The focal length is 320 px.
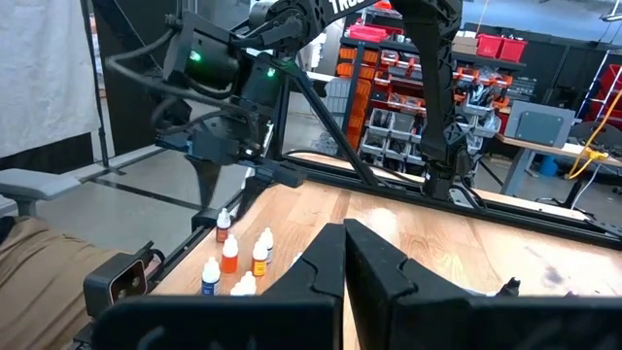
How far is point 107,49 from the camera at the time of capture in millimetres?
2147

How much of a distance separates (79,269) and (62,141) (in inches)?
74.12

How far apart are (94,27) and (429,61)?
2.35 meters

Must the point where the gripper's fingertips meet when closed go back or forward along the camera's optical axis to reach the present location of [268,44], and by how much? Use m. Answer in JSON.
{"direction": "forward", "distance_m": 0.232}

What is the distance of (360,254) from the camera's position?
80mm

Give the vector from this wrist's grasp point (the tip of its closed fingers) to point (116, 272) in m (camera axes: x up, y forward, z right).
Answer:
(-0.070, 0.176, -0.190)

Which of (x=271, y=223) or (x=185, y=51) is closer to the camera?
(x=185, y=51)

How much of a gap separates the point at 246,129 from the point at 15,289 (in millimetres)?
544

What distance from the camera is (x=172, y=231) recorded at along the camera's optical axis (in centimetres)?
175.4

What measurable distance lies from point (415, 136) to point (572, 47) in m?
3.19

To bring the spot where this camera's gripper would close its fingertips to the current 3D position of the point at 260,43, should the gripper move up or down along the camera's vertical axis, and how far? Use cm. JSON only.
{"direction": "up", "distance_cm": 16.2}

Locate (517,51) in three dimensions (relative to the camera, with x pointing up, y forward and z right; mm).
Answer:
(766, 1912, 1255)

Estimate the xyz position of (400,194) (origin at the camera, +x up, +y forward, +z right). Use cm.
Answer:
(-3.9, 65.4, 18.3)

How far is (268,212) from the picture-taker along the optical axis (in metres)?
0.53

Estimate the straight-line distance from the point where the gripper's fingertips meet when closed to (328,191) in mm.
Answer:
541

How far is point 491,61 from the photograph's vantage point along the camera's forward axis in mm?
1935

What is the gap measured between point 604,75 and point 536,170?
56.16 inches

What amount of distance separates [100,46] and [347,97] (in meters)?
1.77

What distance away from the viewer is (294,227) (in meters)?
0.50

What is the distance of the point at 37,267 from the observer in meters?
0.57

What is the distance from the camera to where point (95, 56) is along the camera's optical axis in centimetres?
208.4

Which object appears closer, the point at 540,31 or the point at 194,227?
the point at 194,227

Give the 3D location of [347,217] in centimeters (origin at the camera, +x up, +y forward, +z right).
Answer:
(-7.3, 56.0, 6.2)

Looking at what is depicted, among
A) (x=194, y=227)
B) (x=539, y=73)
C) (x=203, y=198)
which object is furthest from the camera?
(x=539, y=73)

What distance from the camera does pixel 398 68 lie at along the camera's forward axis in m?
2.12

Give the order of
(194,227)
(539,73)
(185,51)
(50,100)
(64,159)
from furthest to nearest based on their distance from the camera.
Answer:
(539,73) → (64,159) → (50,100) → (194,227) → (185,51)

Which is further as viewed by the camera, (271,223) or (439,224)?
(439,224)
